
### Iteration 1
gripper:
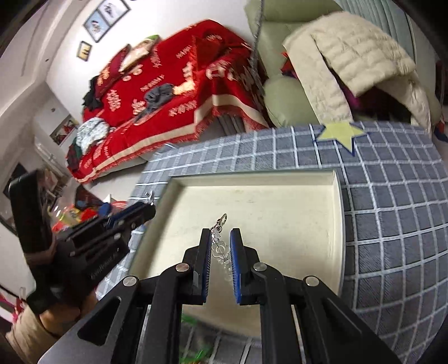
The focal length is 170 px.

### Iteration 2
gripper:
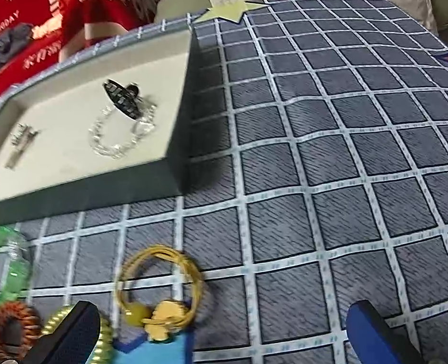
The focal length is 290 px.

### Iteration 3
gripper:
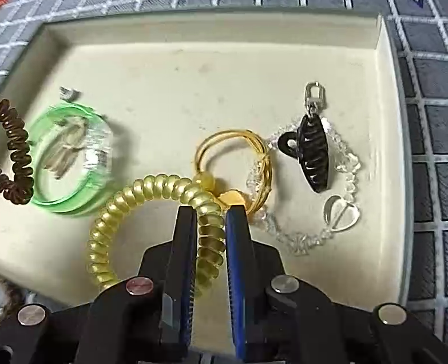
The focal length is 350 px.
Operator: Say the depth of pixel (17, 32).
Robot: It's about 329 millimeters away.
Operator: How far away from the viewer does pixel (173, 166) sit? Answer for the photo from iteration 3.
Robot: 214 millimeters, roughly.
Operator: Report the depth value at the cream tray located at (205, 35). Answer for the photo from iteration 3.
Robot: Maybe 250 millimeters.
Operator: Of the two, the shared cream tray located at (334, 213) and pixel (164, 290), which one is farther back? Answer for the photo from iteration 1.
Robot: Probably the shared cream tray located at (334, 213).
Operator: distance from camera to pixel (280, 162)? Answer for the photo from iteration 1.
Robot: About 281 millimeters.
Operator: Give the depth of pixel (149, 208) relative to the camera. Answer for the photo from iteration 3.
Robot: The depth is 205 millimeters.
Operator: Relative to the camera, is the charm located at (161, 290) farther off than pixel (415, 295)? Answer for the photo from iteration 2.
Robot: Yes
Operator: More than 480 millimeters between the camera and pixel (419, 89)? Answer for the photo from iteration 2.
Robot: No
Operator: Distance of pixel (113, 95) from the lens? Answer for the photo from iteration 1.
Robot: The camera is 1495 millimeters from pixel (113, 95).
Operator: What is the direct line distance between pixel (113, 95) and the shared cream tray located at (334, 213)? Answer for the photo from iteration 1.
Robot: Roughly 2227 millimeters.
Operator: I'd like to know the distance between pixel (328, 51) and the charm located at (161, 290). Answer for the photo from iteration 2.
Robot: Around 269 millimeters.
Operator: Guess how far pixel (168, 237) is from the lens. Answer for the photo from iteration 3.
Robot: It's 196 millimeters away.
